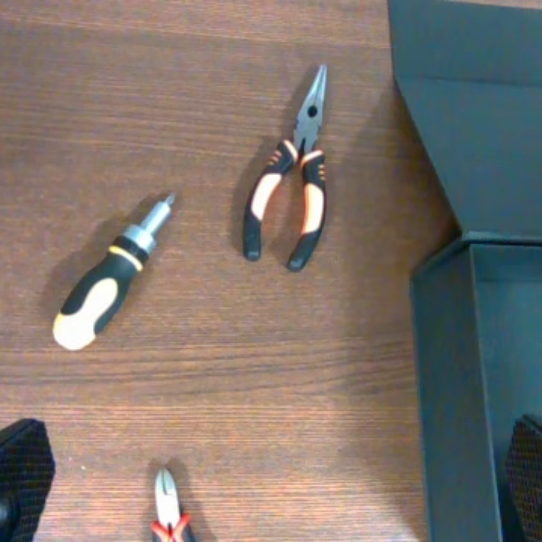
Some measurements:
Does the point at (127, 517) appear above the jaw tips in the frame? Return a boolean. False
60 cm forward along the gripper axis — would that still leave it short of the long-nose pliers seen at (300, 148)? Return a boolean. False
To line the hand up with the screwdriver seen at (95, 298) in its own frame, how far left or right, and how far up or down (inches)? Left by 4.4 in / down by 2.8 in
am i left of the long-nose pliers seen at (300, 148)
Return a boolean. True
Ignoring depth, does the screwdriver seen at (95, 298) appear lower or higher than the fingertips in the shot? Higher
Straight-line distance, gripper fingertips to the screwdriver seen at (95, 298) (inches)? Roughly 8.9 in
